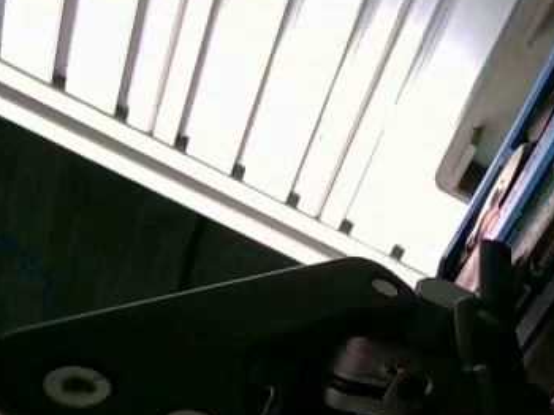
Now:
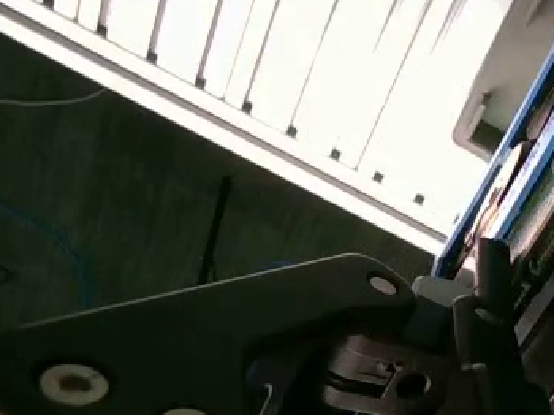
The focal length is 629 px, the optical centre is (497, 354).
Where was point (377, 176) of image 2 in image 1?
[345, 225]
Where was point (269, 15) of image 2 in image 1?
[203, 30]
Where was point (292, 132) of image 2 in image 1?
[238, 173]
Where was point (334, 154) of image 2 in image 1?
[292, 198]
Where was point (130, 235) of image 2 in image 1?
[103, 256]
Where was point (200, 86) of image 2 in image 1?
[121, 118]
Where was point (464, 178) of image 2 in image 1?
[452, 228]
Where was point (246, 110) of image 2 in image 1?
[180, 147]
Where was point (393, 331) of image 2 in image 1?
on the gripper
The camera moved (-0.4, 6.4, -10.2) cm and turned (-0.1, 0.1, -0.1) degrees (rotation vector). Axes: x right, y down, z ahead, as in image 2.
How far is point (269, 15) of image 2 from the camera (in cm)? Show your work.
Match in image 1: (203, 30)
Lens distortion: small
Without the rotation = (203, 30) rotated by (0.1, -0.1, 0.1) degrees = (202, 28)
Disparity in x = 202 − 269 = -67 px
Pixels from centre = 202 − 497 = -295 px
Depth = (focal length × move right − pixels from centre × move ahead) ÷ disparity = (629 × (-0.4) − (-295) × (-10.2)) ÷ (-67) = (-251.6 − 3009) ÷ (-67) = -3260.6 ÷ (-67) = 48.7 cm
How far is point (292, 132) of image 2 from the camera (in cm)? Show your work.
Match in image 1: (238, 173)
Lens distortion: small
Without the rotation = (238, 173) rotated by (0.1, -0.1, 0.1) degrees = (237, 171)
Disparity in x = 237 − 292 = -55 px
Pixels from centre = 237 − 497 = -260 px
Depth = (focal length × move right − pixels from centre × move ahead) ÷ disparity = (629 × (-0.4) − (-260) × (-10.2)) ÷ (-55) = (-251.6 − 2652) ÷ (-55) = -2903.6 ÷ (-55) = 52.8 cm
